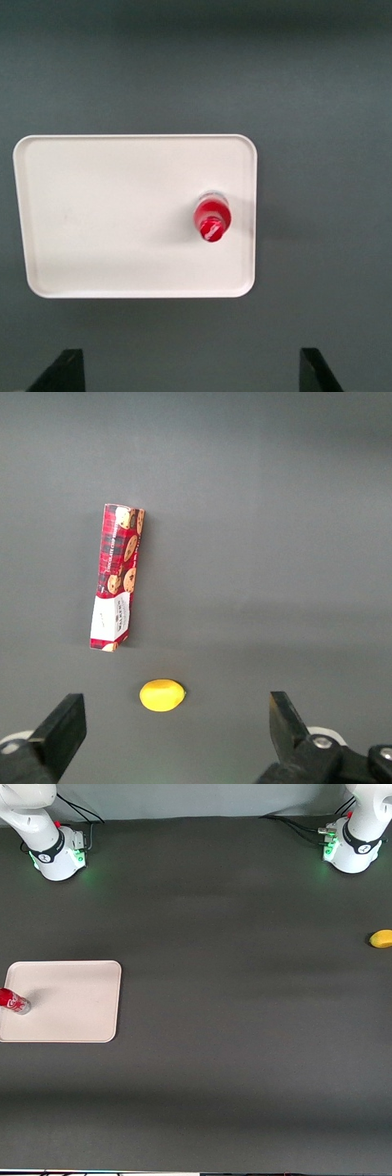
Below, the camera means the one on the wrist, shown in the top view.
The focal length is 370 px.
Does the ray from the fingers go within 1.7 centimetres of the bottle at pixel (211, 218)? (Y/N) N
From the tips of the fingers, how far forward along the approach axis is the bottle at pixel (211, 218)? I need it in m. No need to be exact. 0.29
